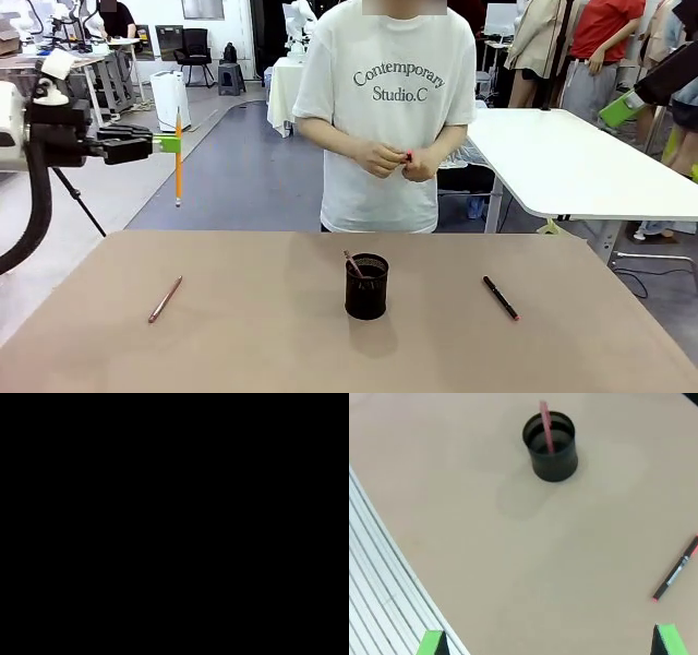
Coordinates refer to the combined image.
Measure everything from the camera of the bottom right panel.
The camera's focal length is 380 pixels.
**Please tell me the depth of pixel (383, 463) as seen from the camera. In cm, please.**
Estimated at 73 cm.

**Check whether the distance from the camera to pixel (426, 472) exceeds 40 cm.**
Yes

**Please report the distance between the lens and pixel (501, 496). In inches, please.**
It's 26 in away.

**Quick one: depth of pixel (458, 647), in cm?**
I'd estimate 72 cm.

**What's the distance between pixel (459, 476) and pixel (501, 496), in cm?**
Straight line: 9 cm.

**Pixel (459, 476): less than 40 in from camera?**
Yes

